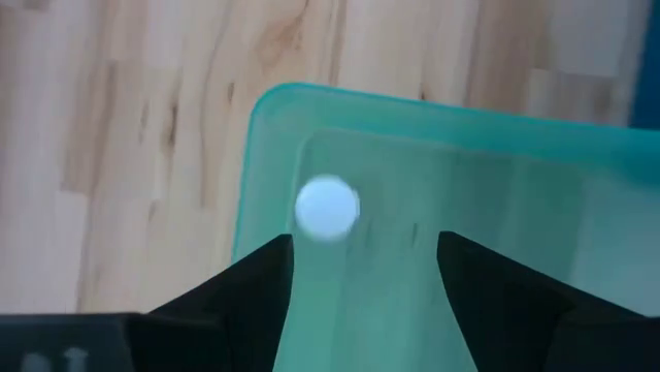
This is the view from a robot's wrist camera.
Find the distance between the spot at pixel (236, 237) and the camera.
around 212 millimeters
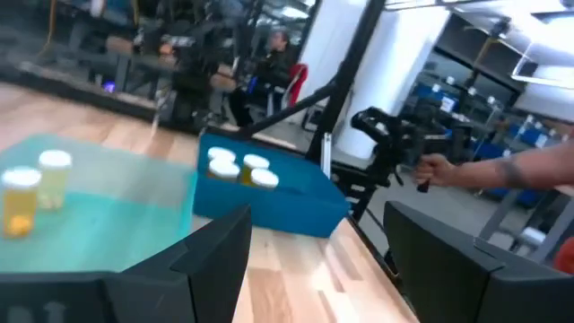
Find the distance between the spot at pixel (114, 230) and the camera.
around 331 millimeters
